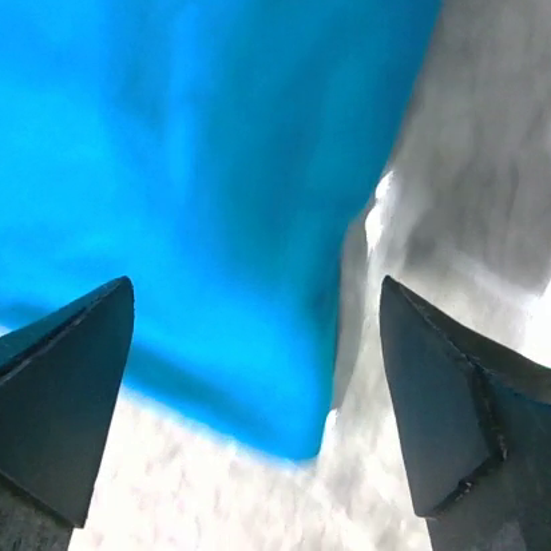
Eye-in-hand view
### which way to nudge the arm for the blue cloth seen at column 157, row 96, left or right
Left.

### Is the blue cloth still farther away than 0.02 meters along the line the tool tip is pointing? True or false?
True.

